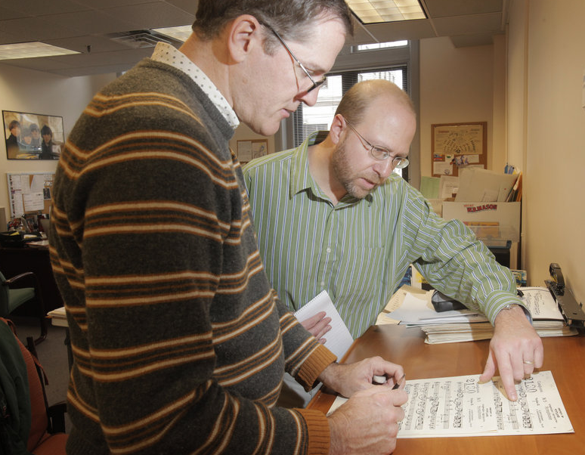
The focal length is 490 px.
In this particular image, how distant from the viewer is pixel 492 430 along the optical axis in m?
0.83

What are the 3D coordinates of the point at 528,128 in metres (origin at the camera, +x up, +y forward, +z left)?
(0.53, 2.65, -1.27)

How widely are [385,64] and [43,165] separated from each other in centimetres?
499

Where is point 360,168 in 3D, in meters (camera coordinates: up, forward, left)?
(0.18, 1.51, -0.21)

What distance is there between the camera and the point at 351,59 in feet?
22.9

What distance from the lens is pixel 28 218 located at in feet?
20.2

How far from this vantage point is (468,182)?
10.1 ft

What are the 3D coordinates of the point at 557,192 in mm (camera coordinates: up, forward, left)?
(119, 1674, -898)

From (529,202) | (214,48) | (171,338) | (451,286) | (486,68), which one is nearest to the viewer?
(171,338)

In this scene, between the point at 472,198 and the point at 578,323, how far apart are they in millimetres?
1888

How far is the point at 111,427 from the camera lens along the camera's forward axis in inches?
21.1

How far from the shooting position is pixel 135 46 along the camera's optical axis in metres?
5.43

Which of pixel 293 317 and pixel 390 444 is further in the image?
pixel 293 317

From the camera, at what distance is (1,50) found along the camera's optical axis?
562 cm

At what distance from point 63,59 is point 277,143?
9.84ft

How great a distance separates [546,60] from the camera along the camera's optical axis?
1943 millimetres

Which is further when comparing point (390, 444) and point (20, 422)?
point (20, 422)

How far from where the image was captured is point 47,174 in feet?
22.7

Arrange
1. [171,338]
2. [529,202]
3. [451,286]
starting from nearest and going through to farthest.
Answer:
[171,338] < [451,286] < [529,202]

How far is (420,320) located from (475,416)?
20.8 inches

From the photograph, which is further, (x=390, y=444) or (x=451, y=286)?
(x=451, y=286)

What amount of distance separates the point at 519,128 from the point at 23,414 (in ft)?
10.4

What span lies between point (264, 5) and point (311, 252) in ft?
3.13
